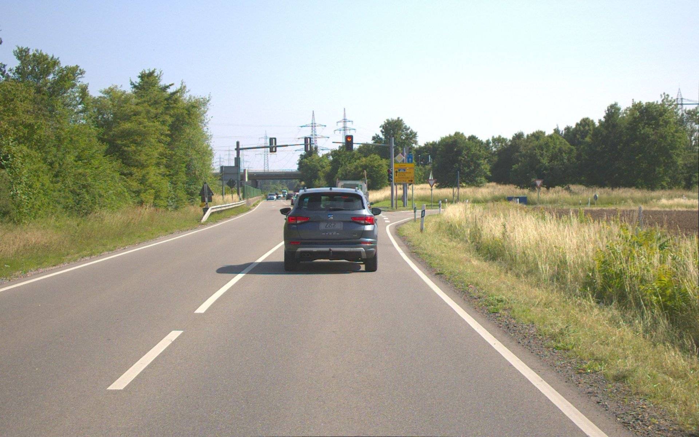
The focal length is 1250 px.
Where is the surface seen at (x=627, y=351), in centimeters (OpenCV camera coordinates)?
(273, 133, 1213)

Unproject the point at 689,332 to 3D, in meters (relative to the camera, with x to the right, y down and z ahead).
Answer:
(3.95, 1.35, 14.39)

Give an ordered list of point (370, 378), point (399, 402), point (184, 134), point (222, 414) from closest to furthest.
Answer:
1. point (222, 414)
2. point (399, 402)
3. point (370, 378)
4. point (184, 134)

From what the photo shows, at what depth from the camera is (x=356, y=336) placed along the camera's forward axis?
42.9ft

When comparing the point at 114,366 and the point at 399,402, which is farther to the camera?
the point at 114,366

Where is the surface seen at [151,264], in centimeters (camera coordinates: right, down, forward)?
(-396, 102, 2520)

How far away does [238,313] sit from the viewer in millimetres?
15529

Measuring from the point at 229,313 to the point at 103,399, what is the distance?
252 inches

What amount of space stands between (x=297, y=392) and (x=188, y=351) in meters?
2.49

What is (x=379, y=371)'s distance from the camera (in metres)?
10.6

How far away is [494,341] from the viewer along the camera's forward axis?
12739 millimetres

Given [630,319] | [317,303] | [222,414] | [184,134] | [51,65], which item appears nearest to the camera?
[222,414]

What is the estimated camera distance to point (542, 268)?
24.5 metres

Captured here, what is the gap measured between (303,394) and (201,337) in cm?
371

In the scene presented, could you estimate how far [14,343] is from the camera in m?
12.3

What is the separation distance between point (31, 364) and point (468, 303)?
295 inches

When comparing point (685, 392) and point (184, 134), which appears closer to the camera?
point (685, 392)

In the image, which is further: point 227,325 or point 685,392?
point 227,325

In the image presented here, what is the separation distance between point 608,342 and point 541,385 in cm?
283

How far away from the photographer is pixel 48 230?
33.3 metres

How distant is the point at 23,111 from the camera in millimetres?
37040

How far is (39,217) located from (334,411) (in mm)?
29109

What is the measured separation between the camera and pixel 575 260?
21.4 meters
